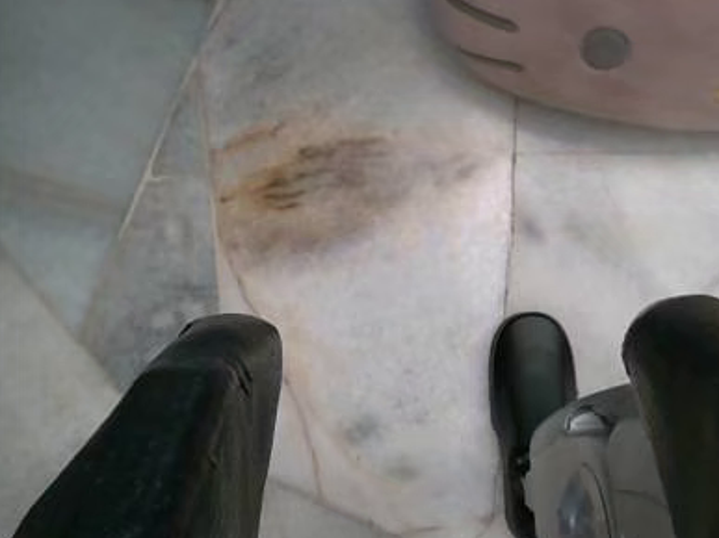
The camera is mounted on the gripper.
Prompt: For the surface at (169, 121) and the surface at (266, 446), how much farther from the camera is the first in centimetres?
Response: 56.6

Prompt: Tell me the distance between the camera and the surface at (667, 21). (Unit: centimetres)
Response: 44.4

Prompt: Verify: the surface at (155, 249) has smaller depth from the camera than the surface at (664, 28). (Y/N)
Response: N

